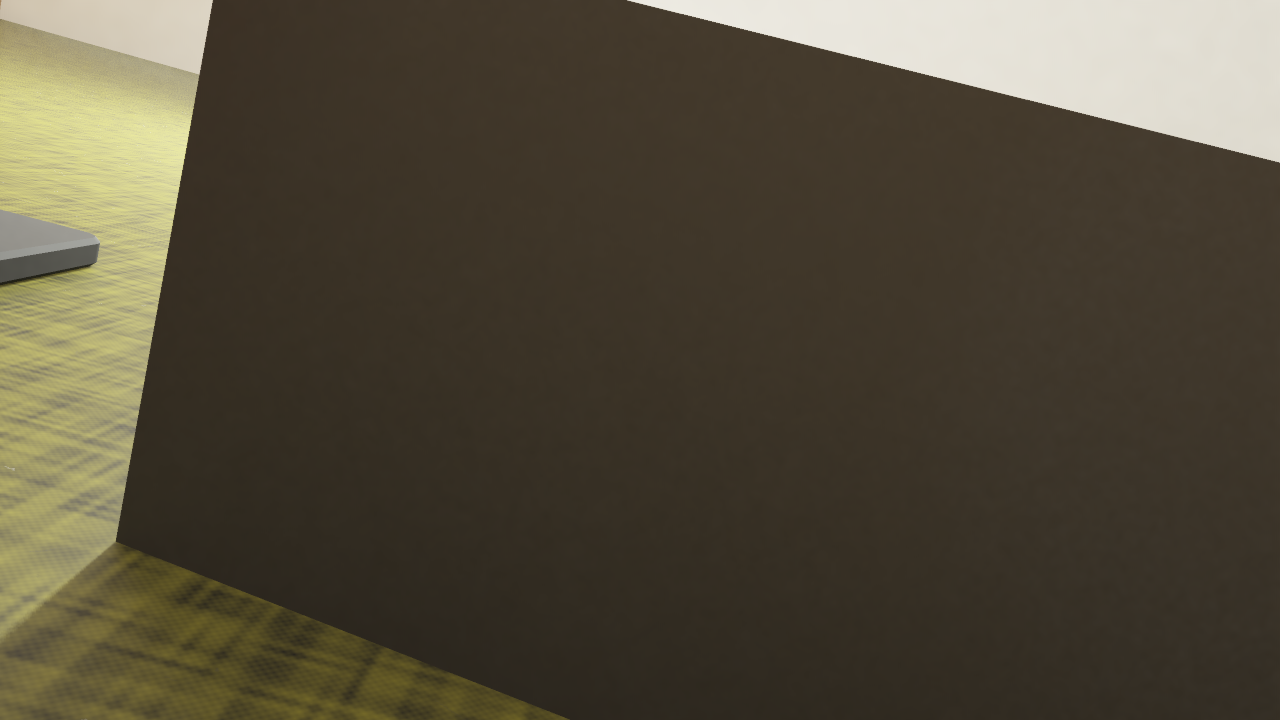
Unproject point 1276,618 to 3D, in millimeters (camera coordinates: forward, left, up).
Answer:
(142, -94, -38)

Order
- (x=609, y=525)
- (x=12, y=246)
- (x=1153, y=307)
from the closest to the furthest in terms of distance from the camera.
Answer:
(x=1153, y=307) → (x=609, y=525) → (x=12, y=246)

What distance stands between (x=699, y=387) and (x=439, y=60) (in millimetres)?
69

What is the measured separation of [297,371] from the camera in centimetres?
17.2

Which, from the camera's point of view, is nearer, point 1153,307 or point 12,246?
point 1153,307

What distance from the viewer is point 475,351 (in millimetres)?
164

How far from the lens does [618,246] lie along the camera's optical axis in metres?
0.157

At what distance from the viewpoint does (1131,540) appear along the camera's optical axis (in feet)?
0.476

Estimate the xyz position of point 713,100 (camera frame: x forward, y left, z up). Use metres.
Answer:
(0.150, -0.012, 0.041)

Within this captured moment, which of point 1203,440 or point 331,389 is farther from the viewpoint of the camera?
point 331,389

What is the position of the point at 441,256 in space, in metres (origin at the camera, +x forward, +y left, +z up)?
(0.164, 0.034, 0.018)

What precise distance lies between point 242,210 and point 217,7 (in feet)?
0.115

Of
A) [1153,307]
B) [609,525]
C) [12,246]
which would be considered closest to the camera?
[1153,307]

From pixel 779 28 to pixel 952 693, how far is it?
140.40 inches

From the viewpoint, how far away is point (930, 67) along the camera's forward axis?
347.9cm

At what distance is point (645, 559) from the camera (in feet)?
0.533

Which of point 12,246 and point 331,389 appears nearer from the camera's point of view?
point 331,389

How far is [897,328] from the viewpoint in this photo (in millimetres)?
149

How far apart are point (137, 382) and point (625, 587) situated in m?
0.181

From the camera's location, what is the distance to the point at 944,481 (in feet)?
0.492

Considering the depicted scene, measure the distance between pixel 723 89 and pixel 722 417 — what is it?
5.2 centimetres

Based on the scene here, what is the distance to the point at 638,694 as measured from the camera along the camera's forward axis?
166 millimetres

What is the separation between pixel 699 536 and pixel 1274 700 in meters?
0.089
